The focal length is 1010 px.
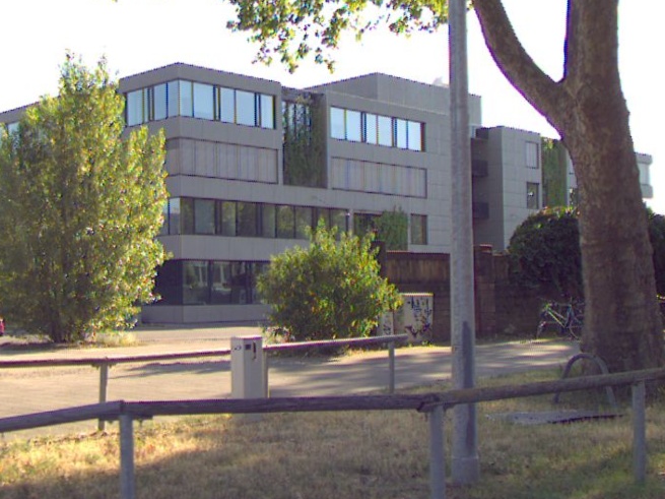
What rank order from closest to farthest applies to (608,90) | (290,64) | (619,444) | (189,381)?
(619,444) < (608,90) < (189,381) < (290,64)

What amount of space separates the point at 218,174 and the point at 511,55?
54870 mm

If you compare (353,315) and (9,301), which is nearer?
(353,315)

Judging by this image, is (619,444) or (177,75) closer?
(619,444)

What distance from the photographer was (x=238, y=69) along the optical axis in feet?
227

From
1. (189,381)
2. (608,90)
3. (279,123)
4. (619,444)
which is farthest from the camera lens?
(279,123)

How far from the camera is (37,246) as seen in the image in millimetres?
31613

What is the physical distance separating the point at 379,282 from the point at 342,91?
57.9 metres

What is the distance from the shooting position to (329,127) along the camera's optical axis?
3023 inches

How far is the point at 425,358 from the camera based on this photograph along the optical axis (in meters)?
19.7

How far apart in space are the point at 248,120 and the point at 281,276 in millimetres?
50007

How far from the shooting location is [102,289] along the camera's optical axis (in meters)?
33.6

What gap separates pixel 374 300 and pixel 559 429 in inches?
445

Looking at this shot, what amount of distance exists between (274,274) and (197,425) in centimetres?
1202

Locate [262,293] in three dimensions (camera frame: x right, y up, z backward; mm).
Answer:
(-1580, -913, -22124)

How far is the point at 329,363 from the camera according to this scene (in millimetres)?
18523

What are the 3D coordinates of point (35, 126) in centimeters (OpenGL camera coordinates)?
(-1027, 412, -3383)

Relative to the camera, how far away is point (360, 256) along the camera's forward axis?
22.0m

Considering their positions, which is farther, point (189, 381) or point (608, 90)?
point (189, 381)

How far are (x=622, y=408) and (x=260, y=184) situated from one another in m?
60.0

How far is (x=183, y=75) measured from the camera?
65.8 metres

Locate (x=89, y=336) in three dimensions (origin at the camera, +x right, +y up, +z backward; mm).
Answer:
(-8352, -2886, -33787)

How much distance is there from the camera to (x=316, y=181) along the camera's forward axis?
75853 millimetres
